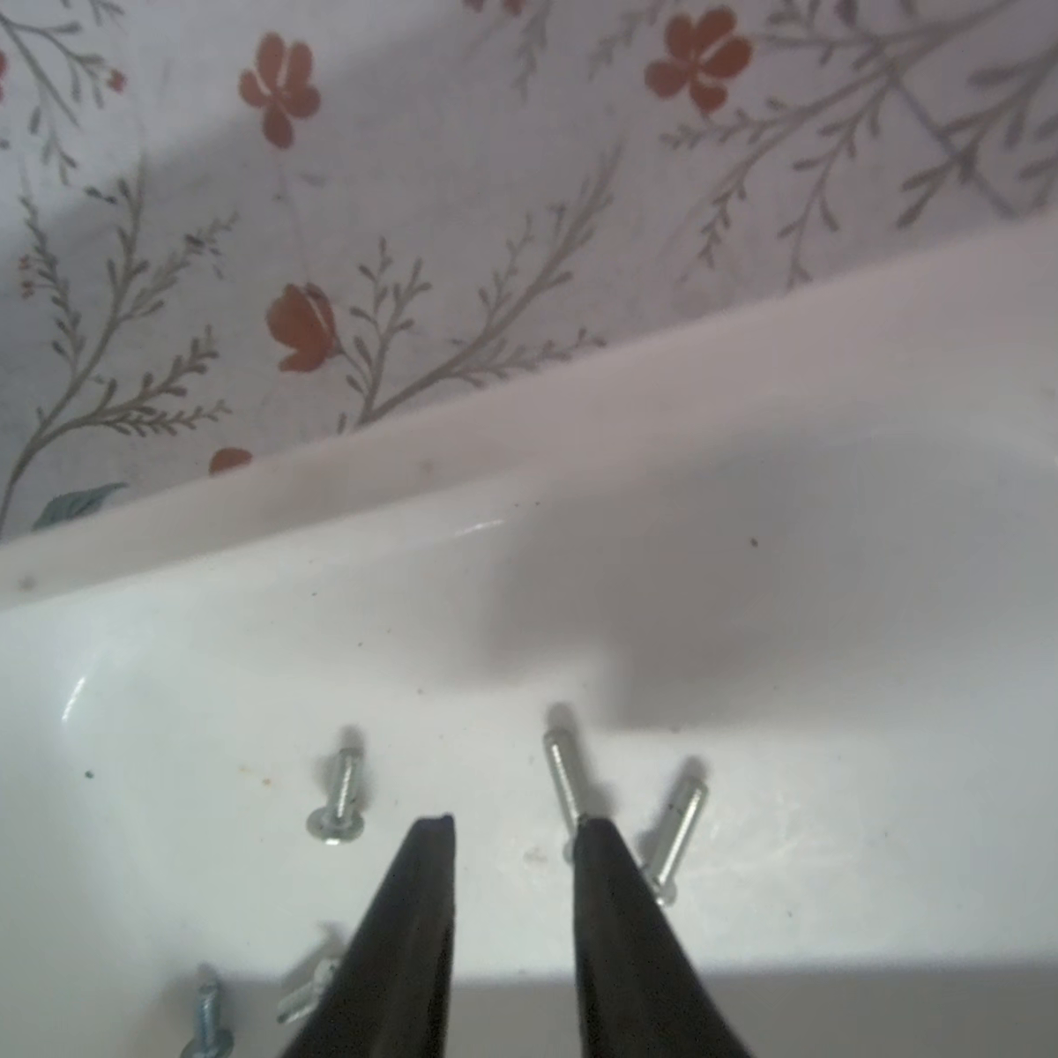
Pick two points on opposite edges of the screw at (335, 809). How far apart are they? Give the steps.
Actual size: about 1.9 cm
Edge pixels: (335, 759), (335, 844)
Apparent size = 844 - 759 = 85 px
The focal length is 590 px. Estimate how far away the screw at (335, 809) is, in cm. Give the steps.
Depth = focal length * actual size / apparent size = 590 * 1.9 / 85 = 13.2 cm
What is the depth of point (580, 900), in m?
0.092
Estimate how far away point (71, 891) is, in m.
0.144
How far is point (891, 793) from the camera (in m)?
0.103
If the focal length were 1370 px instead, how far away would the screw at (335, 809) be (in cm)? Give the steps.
Depth = focal length * actual size / apparent size = 1370 * 1.9 / 85 = 30.6 cm
